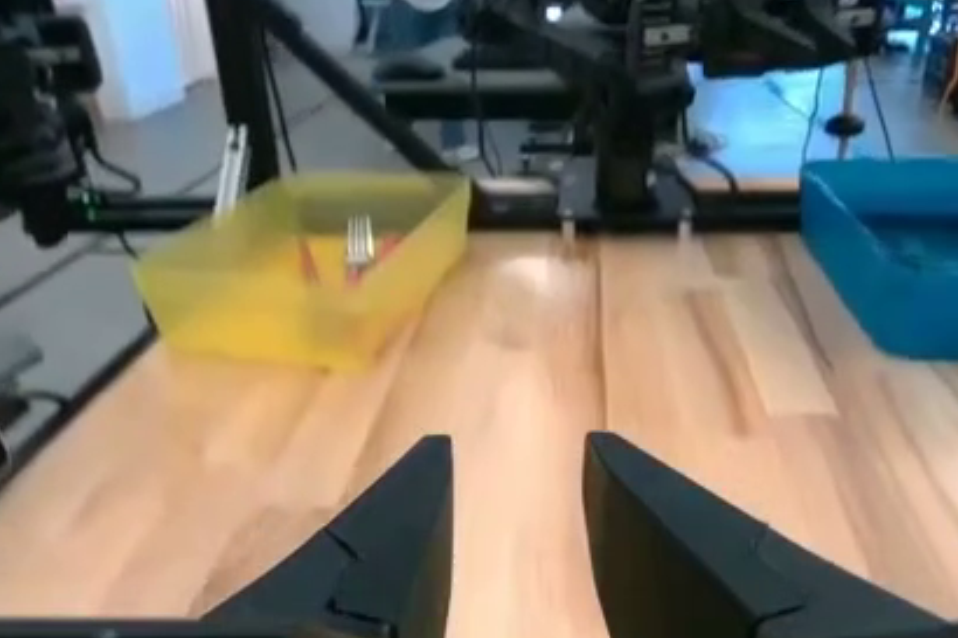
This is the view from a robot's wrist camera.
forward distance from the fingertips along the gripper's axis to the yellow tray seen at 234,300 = 16 inches
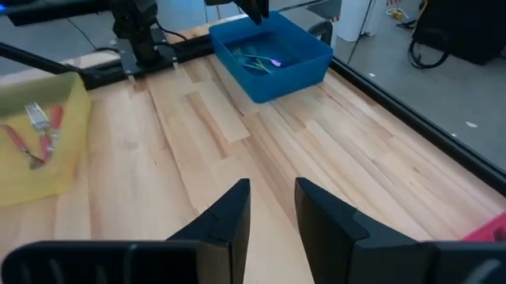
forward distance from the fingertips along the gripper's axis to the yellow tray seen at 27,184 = 9 inches
